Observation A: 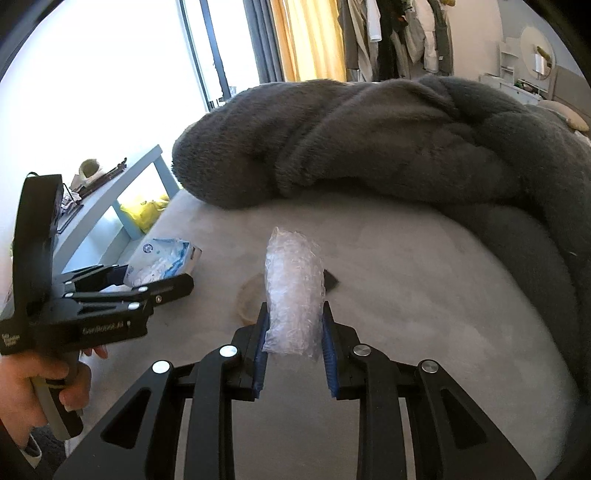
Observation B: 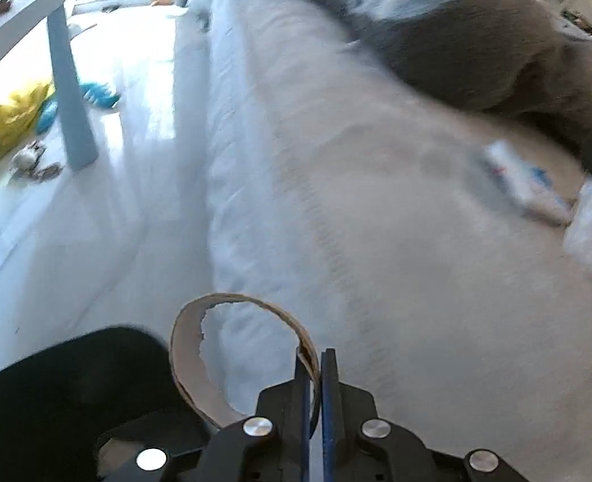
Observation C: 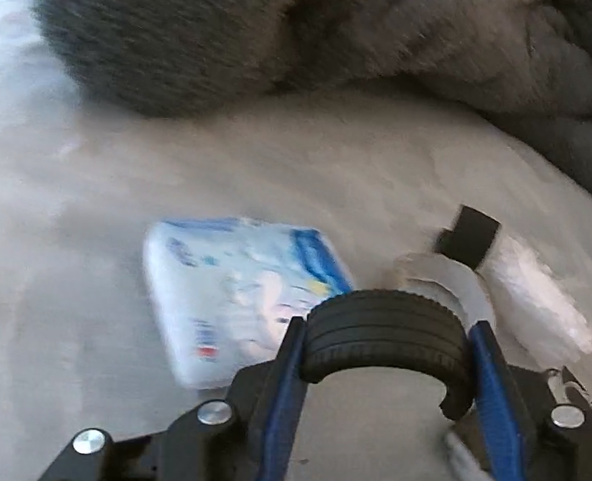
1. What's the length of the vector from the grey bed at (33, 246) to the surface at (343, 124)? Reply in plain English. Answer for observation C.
A string stretched from the grey bed at (33, 246) to the surface at (343, 124) would measure 7.5 inches.
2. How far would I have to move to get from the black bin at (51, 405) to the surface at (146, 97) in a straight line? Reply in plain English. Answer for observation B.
The black bin at (51, 405) and the surface at (146, 97) sit about 36.3 inches from each other.
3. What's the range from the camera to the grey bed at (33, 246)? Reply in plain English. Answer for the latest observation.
The distance between the lens and the grey bed at (33, 246) is 5.8 inches.
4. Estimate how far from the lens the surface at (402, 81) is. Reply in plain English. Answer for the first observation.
In camera coordinates, the surface at (402, 81) has a depth of 7.4 inches.
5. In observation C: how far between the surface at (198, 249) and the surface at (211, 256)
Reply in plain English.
distance from the surface at (198, 249) to the surface at (211, 256) is roughly 0.2 inches
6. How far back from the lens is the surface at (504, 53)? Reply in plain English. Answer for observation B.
As far as I can tell, the surface at (504, 53) is 8.5 inches from the camera.
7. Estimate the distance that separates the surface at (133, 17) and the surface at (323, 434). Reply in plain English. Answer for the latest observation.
A straight line from the surface at (133, 17) to the surface at (323, 434) would be 6.6 inches long.
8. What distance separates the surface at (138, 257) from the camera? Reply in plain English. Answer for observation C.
Relative to the camera, the surface at (138, 257) sits at a depth of 6.3 inches.
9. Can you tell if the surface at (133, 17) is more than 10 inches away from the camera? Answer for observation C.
nope
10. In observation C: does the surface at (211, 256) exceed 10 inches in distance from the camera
nope
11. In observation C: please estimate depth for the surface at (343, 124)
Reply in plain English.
The z-distance from the camera to the surface at (343, 124) is 10.4 inches.
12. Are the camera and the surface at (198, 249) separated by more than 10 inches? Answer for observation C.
nope
